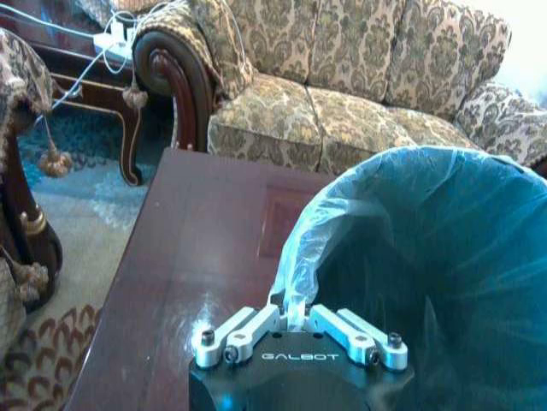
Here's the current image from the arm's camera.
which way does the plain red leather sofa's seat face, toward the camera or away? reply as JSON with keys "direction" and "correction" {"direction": "toward the camera", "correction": "the sofa is patterned beige and brown fabric, not plain red leather"}
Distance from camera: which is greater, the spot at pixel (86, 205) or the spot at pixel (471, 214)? I think the spot at pixel (86, 205).
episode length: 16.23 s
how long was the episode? 16.23 s
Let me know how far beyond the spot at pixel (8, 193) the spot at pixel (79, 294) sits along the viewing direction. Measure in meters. Just about 0.288 m.
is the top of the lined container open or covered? open
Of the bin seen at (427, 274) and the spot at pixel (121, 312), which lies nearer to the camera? The bin seen at (427, 274) is nearer.
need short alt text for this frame Gripper at a lined bin, patterned sofa behind
